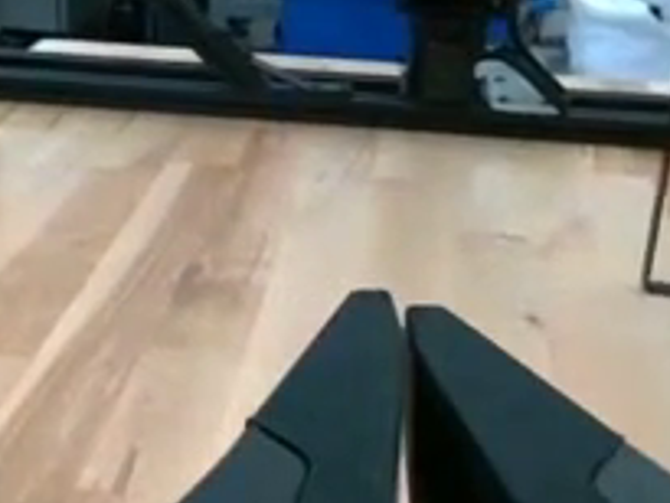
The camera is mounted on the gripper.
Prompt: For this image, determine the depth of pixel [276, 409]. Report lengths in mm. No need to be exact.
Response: 80

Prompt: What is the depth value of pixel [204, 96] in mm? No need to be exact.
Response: 768

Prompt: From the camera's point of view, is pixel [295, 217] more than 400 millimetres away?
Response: Yes.

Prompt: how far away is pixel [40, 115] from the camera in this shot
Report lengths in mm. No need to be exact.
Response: 750

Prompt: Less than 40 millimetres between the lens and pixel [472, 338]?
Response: No.

